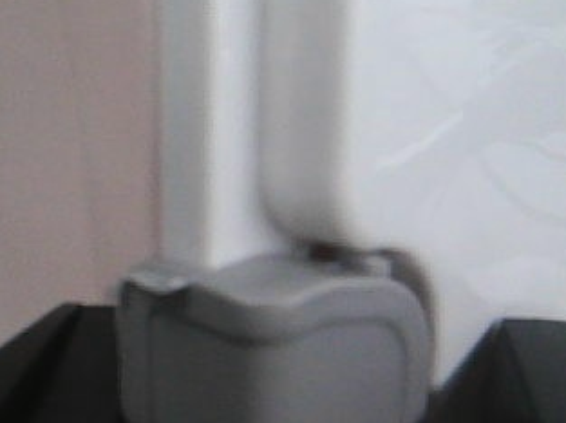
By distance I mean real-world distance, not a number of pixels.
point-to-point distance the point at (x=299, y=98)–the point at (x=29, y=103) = 0.034 m
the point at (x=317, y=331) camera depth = 0.088 m
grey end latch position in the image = (x=268, y=422)
